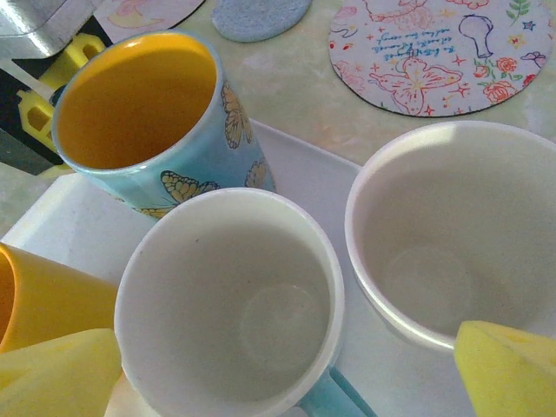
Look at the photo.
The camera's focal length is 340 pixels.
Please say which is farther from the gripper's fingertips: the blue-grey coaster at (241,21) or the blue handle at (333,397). The blue-grey coaster.
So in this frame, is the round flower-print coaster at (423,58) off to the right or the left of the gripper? Right.
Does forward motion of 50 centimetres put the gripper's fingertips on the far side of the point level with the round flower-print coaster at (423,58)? Yes.
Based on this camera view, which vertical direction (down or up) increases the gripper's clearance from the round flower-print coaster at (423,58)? Down.
